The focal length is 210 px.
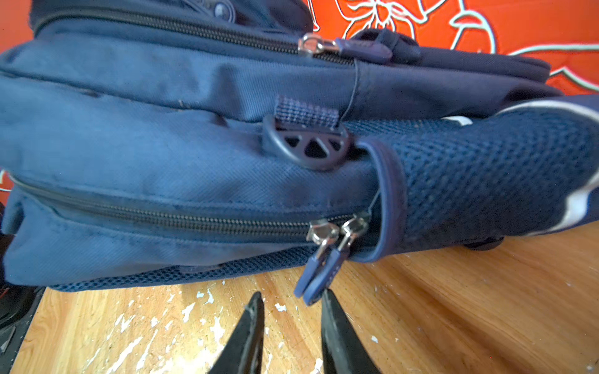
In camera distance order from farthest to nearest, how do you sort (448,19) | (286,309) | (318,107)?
(448,19)
(286,309)
(318,107)

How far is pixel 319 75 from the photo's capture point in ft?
0.295

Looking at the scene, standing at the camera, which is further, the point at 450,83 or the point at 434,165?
the point at 450,83

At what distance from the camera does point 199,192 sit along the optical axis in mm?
74

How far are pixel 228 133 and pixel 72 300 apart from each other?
1.179 ft

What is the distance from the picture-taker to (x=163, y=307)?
0.229 metres

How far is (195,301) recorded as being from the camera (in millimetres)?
224

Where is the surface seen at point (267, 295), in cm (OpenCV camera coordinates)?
(-2.4, 10.7, 20.8)

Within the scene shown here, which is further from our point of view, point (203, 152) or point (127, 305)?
point (127, 305)

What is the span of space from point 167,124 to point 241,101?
3.0 cm

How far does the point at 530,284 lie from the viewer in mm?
161

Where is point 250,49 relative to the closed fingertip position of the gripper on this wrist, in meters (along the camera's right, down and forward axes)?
(-0.018, -0.106, 0.001)

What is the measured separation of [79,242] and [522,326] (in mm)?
265

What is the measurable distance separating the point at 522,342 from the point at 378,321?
0.293 feet

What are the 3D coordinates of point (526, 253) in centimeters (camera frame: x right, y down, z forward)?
(19.6, 5.8, 17.6)

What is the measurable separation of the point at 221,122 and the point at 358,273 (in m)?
0.180

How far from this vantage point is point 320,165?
7.5 centimetres

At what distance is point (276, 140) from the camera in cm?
7.6

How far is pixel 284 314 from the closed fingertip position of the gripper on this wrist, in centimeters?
11.6

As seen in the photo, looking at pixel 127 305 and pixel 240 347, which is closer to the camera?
pixel 240 347

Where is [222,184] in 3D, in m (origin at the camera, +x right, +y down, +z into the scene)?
(-0.024, 0.002, 0.074)

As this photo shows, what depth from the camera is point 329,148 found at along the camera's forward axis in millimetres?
78

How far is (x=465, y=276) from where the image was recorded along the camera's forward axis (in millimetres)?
175

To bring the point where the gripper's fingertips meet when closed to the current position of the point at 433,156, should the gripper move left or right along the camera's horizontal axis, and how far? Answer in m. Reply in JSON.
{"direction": "right", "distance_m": 0.051}

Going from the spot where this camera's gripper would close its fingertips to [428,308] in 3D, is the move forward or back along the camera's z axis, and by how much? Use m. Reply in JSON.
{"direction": "forward", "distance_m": 0.072}

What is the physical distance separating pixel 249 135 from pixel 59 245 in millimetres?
93

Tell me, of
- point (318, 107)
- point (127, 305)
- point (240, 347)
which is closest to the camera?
point (240, 347)
